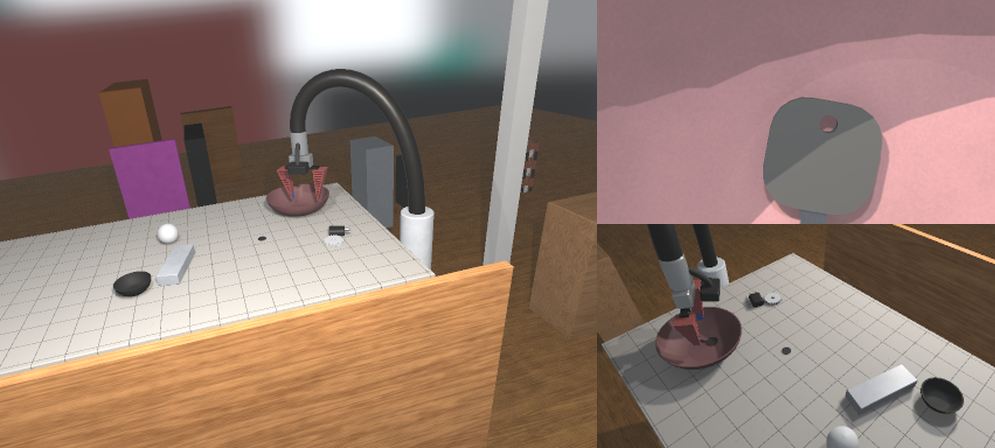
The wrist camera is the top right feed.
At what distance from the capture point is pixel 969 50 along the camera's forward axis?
13.5 centimetres

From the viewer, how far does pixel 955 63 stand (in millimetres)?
135

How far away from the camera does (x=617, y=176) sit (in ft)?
0.418

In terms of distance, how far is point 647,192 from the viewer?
0.132 meters

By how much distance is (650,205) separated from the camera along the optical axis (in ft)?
0.435

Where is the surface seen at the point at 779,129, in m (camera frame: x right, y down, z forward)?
(-0.004, 0.004, 0.132)

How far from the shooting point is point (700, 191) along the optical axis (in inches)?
5.32

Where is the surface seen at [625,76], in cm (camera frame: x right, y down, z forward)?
(-3.5, -0.7, 12.2)

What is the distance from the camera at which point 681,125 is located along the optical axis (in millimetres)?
132

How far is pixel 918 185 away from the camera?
0.453 ft

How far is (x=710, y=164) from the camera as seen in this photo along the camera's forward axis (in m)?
0.135
